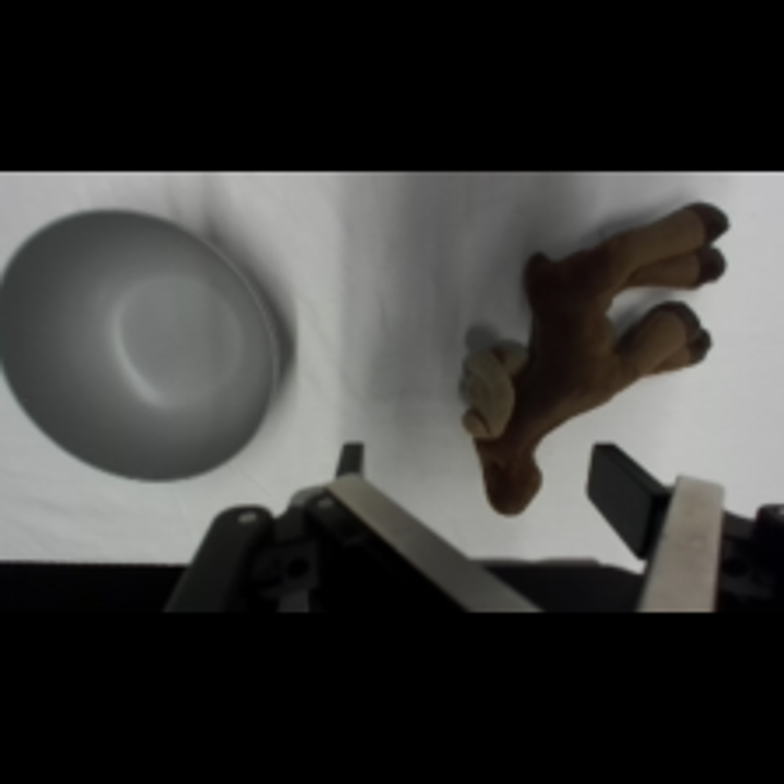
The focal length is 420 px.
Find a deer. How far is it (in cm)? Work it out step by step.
Position in the image: (586, 341)
Endpoints: (526, 264), (628, 385)
Size in the image = √((628 − 526)² + (385 − 264)²) = 158 px
Physical size ≈ 10.6 cm
Distance from the camera = focal length × physical size ÷ size in the image = 420 × 10.6 ÷ 158 = 28.2 cm
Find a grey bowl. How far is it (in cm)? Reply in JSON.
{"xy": [131, 341], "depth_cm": 31.5}
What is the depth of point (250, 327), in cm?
31.3
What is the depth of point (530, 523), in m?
0.373
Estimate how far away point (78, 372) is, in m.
0.300
